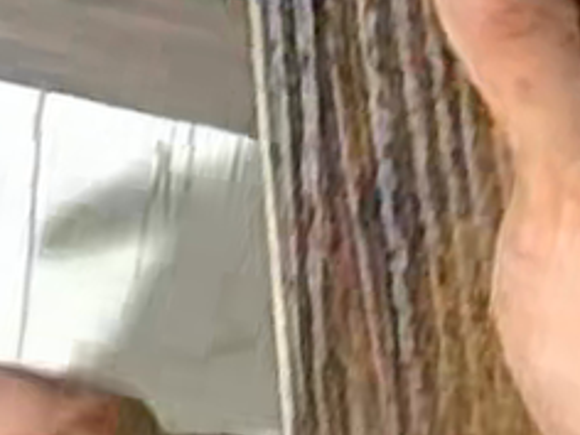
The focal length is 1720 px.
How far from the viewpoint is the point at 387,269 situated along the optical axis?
1.119 ft

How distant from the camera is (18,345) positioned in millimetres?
669

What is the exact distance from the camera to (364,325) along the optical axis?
1.125 ft

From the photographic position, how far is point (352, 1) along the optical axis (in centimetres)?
33.2

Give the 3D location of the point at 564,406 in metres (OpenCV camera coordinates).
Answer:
(0.050, 0.035, 0.315)

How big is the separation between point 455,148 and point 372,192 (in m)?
0.019

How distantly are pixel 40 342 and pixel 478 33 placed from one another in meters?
0.382

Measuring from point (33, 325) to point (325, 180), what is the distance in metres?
0.351

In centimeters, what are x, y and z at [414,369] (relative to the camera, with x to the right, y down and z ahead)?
(2.5, 3.0, 34.5)

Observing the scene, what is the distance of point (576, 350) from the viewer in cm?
31.0

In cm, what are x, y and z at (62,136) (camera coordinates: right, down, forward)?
(-8.7, -3.1, 67.1)

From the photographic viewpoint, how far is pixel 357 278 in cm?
34.1

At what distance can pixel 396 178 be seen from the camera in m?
0.338

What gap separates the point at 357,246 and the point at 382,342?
20mm

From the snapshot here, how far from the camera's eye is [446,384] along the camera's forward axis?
34.6 cm

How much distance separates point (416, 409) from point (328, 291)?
30 mm

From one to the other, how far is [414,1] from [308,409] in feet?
0.272

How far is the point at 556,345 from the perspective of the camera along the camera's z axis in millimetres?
311
